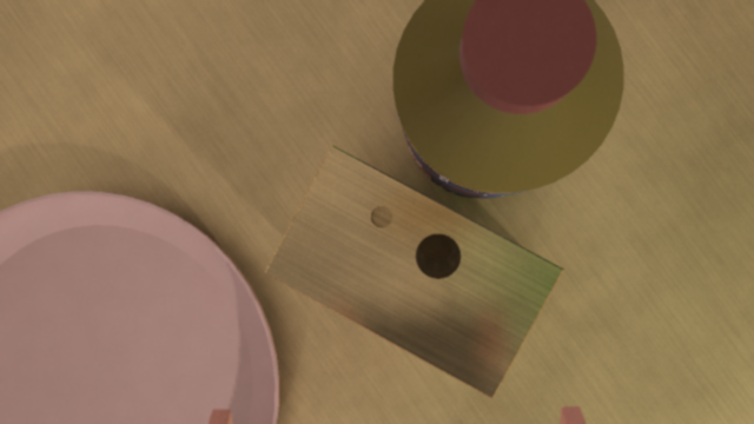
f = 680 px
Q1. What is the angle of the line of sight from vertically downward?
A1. 4 deg

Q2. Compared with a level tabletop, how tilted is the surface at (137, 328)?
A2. 0 deg

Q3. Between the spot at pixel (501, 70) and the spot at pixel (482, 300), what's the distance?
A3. 0.092 m

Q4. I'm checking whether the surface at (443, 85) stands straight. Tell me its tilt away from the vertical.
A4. 35 deg

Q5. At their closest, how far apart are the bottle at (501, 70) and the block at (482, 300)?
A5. 0.007 m

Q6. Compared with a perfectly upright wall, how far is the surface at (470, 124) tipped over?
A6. 35 deg

